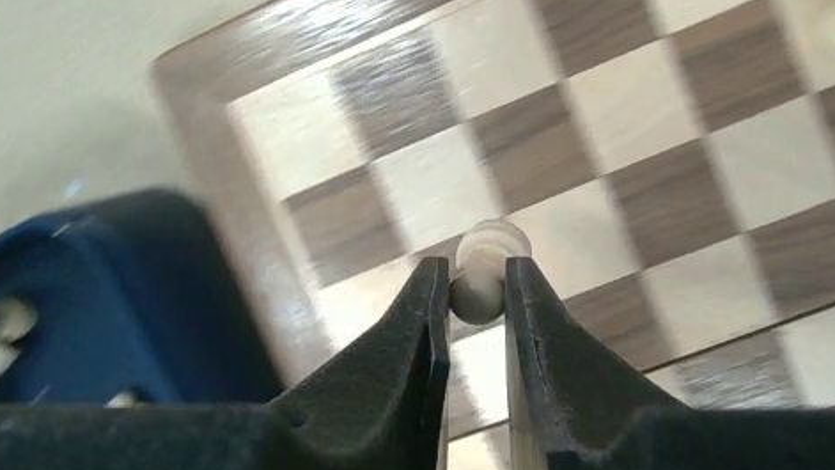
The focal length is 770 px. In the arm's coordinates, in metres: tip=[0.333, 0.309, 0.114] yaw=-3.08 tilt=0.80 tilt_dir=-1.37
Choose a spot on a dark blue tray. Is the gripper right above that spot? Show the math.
Dark blue tray: pixel (114, 261)
Going straight down, the gripper lands at: (517, 219)
Gap right in the image ≈ -0.108 m
Gap up in the image ≈ -0.010 m
Image right, in the arm's axes = (cos(yaw), sin(yaw)) = (cos(-3.08), sin(-3.08)) = (-0.998, -0.062)
Image up, in the arm's axes = (-sin(yaw), cos(yaw)) = (0.062, -0.998)
Move = gap right × image right + gap up × image up = -0.108 × (-0.998, -0.062) + (-0.010) × (0.062, -0.998) = (0.107, 0.017) m
Target = tip + move = (0.333, 0.309) + (0.107, 0.017) = (0.440, 0.326) m
Distance to move = √(0.107² + 0.017²) = 0.108 m
Lined up (within 0.02 m)? 0.108 ≥ 0.02, so no
